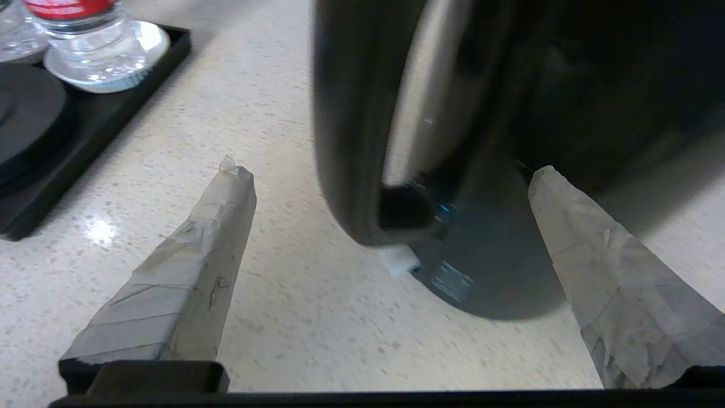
Who's closer to the camera, pixel (90, 96) or pixel (554, 333)?
(A) pixel (554, 333)
(B) pixel (90, 96)
A
Who's closer to the camera, pixel (605, 196) or pixel (111, 72)?
(A) pixel (111, 72)
(B) pixel (605, 196)
B
Who's closer to the camera, pixel (266, 136) or pixel (178, 73)?
(A) pixel (266, 136)
(B) pixel (178, 73)
A
What's the depth to pixel (93, 64)?
(A) 0.61 m
(B) 0.30 m
B
What's the distance between pixel (111, 72) and pixel (554, 333)?
(A) 0.85 m
(B) 0.38 m
B
